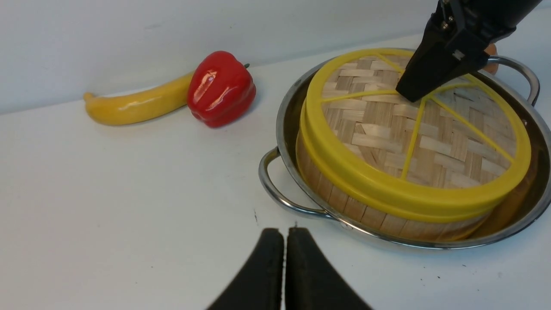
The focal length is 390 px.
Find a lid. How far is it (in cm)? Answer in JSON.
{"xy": [425, 157], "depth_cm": 33.7}
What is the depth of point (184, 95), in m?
0.516
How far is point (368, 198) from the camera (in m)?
0.337
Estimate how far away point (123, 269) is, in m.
0.383
